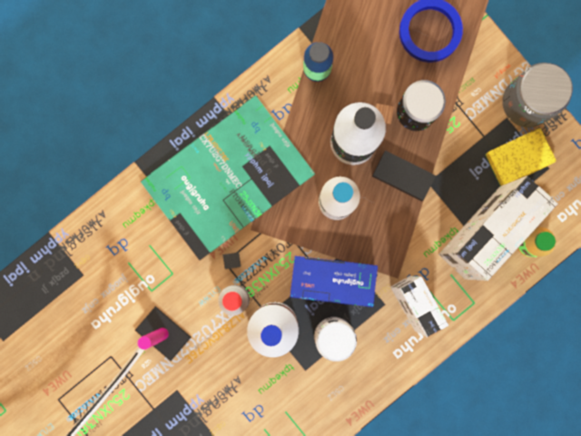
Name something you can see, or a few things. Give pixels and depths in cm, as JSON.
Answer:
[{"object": "bottle", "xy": [272, 330], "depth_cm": 156.1}]

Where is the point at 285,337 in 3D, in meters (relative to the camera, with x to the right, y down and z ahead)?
(-0.007, 0.173, 1.635)

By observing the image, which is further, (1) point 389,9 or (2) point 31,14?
(2) point 31,14

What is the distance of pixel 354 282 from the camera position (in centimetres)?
179.0

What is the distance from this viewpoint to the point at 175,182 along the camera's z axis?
6.086ft

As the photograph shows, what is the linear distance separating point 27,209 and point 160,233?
0.764 m

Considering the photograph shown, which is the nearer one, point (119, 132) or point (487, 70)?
point (487, 70)

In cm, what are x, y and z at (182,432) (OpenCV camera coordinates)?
(-17.7, 35.3, 185.4)

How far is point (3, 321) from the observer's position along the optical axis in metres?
1.863

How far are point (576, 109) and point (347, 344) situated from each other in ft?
3.530

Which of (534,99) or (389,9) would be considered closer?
(534,99)

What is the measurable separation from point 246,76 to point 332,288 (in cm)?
38.5

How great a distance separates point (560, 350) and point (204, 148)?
3.527 ft

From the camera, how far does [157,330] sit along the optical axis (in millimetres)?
1784

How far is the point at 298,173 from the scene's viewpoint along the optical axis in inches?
73.05

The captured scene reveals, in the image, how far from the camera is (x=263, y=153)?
185.7 centimetres

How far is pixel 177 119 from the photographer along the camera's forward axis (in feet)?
8.340

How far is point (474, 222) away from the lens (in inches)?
70.14
